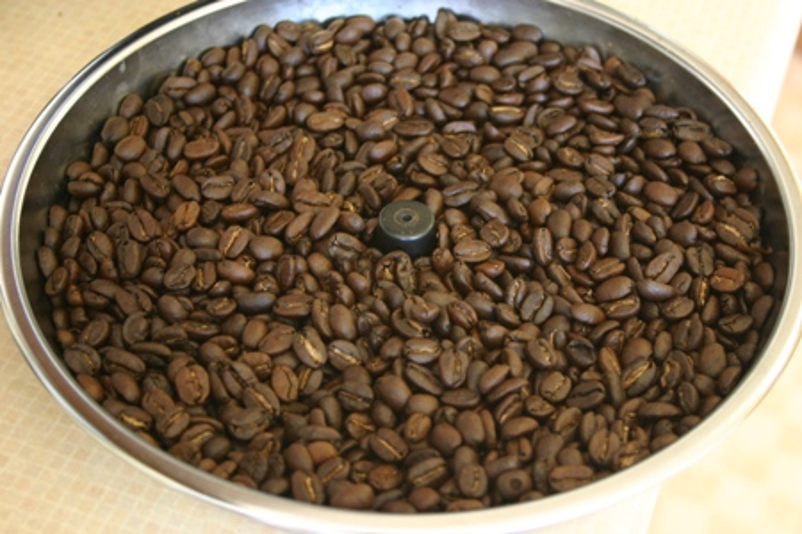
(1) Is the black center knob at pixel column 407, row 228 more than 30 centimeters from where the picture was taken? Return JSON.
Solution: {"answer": true}
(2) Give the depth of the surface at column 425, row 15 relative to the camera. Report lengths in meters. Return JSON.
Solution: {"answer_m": 0.462}
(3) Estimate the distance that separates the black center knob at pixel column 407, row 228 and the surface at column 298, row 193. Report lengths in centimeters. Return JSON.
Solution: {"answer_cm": 3.5}
